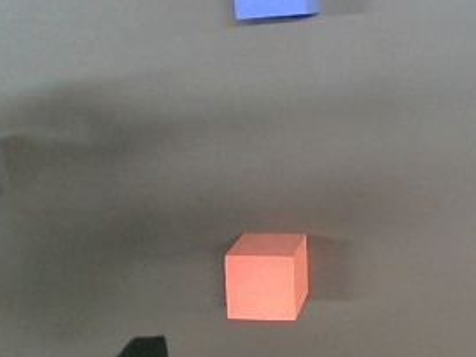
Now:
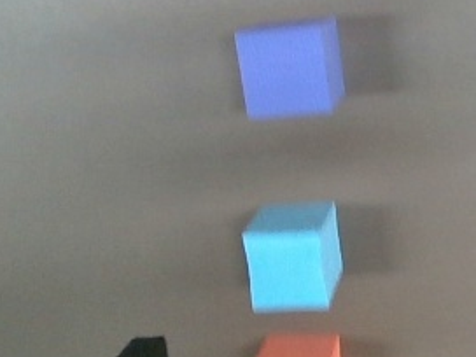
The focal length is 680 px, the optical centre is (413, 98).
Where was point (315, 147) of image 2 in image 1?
[292, 60]
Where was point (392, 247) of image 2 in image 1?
[356, 151]
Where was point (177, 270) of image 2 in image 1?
[165, 171]
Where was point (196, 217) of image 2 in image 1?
[185, 122]
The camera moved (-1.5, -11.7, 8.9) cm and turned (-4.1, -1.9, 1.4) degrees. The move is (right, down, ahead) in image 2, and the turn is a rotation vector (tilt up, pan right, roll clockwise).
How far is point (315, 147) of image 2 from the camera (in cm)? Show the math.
Match in image 1: (292, 60)
Lens distortion: small
Corrected for the turn = (292, 60) rotated by (4.1, 1.9, -1.4) degrees = (313, 14)
Parallax in y = 14 - 147 = -133 px
Pixels from centre = 14 - 98 = -84 px
Depth = (focal length × move down - pixels from centre × move ahead) / parallax = (680 × (-11.7) - (-84) × 8.9) / (-133) = (-7956 - (-747.6)) / (-133) = -7208.4 / (-133) = 54.2 cm
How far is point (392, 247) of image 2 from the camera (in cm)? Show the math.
Match in image 1: (356, 151)
Lens distortion: small
Corrected for the turn = (356, 151) rotated by (4.1, 1.9, -1.4) degrees = (380, 103)
Parallax in y = 103 - 247 = -144 px
Pixels from centre = 103 - 98 = 5 px
Depth = (focal length × move down - pixels from centre × move ahead) / parallax = (680 × (-11.7) - 5 × 8.9) / (-144) = (-7956 - 44.5) / (-144) = -8000.5 / (-144) = 55.6 cm
